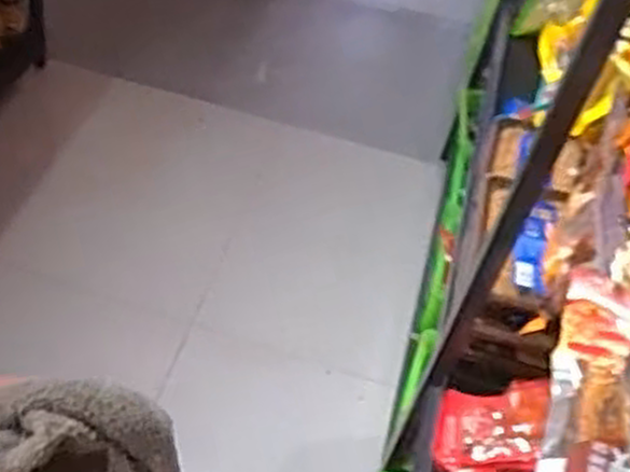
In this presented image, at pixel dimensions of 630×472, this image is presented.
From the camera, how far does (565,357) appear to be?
0.596m

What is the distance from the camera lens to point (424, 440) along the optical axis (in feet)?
4.209

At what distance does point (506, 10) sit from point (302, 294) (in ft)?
2.847

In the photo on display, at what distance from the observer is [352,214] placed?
2.373 meters

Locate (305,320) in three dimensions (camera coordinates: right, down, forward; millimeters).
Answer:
(-26, 208, 2089)

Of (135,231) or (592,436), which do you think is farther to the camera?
(135,231)

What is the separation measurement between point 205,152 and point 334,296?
0.659 metres

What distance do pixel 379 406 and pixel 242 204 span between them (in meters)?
0.742

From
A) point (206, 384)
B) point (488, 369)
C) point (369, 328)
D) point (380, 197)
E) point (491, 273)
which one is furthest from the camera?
point (380, 197)

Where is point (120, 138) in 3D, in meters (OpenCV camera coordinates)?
(-0.576, -0.289, 2.472)

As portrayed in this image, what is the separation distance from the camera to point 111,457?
443 mm

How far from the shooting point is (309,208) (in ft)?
7.851

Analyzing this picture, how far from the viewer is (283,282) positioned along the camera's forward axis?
2169mm

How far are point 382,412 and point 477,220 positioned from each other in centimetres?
59.4

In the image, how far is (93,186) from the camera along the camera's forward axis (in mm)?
2342

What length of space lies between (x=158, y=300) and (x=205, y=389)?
0.321 m

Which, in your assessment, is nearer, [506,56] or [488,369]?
[488,369]

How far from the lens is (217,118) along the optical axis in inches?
103.91

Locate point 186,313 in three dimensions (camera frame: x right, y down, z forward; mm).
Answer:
(-313, 188, 2047)

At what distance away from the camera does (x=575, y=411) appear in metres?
0.569

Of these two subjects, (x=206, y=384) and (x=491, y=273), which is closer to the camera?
(x=491, y=273)

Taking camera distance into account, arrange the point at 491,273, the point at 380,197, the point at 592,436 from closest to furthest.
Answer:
1. the point at 592,436
2. the point at 491,273
3. the point at 380,197

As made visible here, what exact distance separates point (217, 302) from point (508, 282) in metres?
0.984
